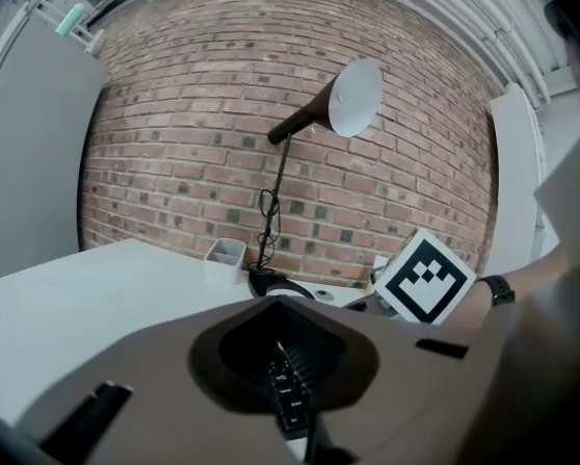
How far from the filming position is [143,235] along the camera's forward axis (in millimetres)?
452

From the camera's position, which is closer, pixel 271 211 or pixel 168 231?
pixel 271 211

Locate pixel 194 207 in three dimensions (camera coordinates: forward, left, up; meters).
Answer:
(0.452, 0.309, 0.079)

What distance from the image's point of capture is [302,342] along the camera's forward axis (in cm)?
8.2

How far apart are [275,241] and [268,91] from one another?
1.643 feet

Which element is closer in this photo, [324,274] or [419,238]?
[419,238]

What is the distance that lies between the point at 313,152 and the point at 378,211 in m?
0.297

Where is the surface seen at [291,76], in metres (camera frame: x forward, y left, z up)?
(0.386, -0.017, 0.523)

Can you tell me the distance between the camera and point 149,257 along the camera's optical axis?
1.240 ft

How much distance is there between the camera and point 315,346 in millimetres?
73

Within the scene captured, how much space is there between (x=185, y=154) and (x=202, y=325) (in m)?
0.551

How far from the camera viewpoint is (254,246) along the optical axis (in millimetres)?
492

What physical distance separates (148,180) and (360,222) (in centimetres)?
76.1

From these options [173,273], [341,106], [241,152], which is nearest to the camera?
[341,106]

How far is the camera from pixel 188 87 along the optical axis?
358 mm

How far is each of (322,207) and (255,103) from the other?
0.404m

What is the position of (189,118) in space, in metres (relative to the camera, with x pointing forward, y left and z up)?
(0.387, 0.334, 0.385)

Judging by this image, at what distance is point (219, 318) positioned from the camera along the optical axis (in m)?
0.071

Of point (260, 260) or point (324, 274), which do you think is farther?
point (324, 274)

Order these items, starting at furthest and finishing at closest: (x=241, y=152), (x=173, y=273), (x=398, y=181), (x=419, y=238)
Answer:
(x=398, y=181)
(x=241, y=152)
(x=173, y=273)
(x=419, y=238)

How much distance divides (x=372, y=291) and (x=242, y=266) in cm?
43.4

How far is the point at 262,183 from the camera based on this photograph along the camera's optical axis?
0.456m

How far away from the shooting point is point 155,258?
388 mm
